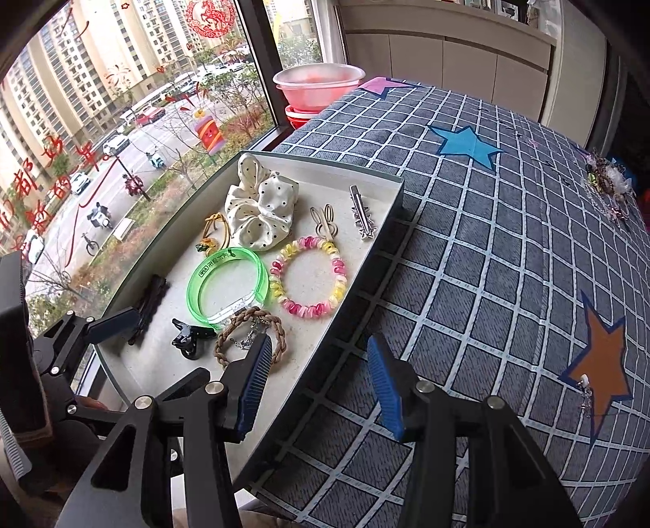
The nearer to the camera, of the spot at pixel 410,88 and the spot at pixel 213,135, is the spot at pixel 410,88.
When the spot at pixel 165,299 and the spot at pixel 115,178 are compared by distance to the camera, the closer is the spot at pixel 165,299.
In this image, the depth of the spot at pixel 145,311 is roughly 212 mm.
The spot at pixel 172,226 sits 238 mm from the camera.
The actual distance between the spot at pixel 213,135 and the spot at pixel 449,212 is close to 998 mm.
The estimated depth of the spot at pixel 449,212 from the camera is 222 mm.
